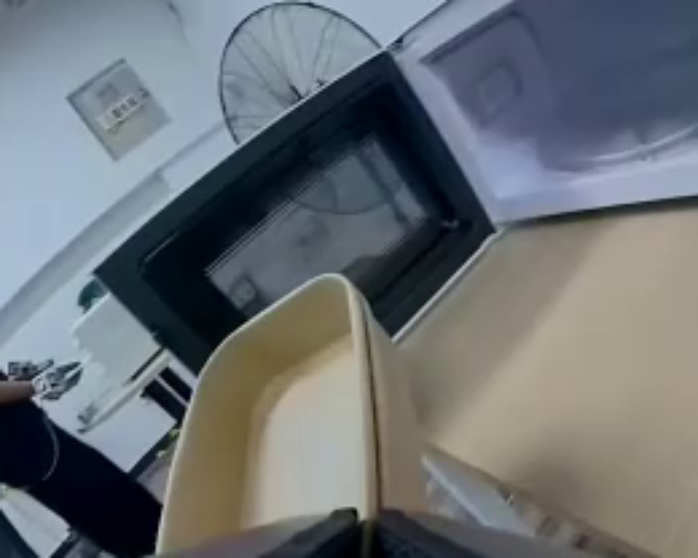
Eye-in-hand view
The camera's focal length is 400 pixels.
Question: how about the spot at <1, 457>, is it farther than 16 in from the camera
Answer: yes

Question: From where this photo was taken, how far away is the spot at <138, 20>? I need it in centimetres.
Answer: 274.5 cm

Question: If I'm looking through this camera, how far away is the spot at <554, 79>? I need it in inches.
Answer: 13.8 in

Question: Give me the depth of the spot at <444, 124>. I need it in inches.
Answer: 16.8 in

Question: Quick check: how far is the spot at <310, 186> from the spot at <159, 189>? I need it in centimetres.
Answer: 280.3 cm

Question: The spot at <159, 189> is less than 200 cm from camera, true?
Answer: no

